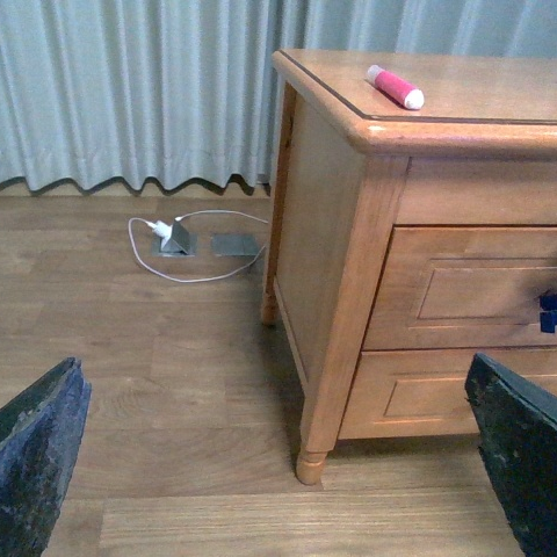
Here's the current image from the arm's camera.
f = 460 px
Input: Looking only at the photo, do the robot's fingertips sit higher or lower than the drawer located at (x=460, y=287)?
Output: lower
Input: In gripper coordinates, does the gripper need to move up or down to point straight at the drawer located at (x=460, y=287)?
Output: down
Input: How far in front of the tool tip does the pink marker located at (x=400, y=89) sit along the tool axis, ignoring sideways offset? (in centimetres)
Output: 34.0 cm
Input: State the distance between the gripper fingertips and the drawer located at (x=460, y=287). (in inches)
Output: 16.7 in
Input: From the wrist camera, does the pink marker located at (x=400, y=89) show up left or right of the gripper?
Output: right
